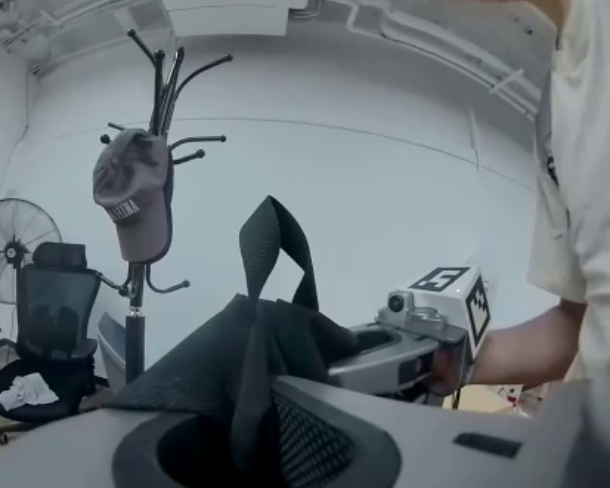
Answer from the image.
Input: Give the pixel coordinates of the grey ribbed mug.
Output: I can't tell, because I don't see any grey ribbed mug.
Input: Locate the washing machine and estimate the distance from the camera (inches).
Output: The camera can't see the washing machine from here.
